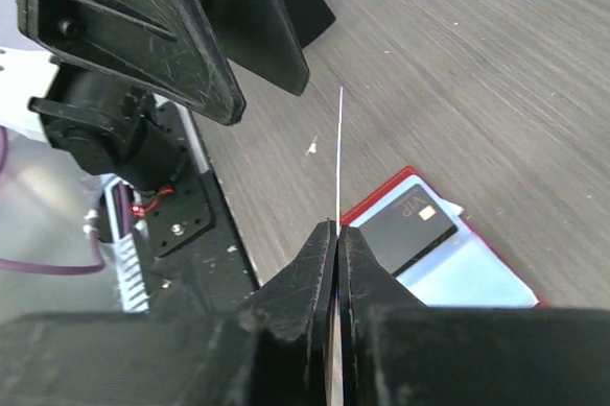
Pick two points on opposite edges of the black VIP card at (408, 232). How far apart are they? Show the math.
True span: about 5.0 cm
Edges: (388, 205), (425, 254)
Span in the image = sqrt((425 - 388)^2 + (254 - 205)^2) = 61 px
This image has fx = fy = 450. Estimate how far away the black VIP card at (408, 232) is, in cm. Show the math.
Distance from the camera = focal length * true span / span in the image = 450 * 5.0 / 61 = 36.9 cm
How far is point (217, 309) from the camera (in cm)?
39.0
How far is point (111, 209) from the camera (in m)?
0.502
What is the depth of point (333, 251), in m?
0.114
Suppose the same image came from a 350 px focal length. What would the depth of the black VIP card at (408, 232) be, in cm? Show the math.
Distance from the camera = focal length * true span / span in the image = 350 * 5.0 / 61 = 28.7 cm
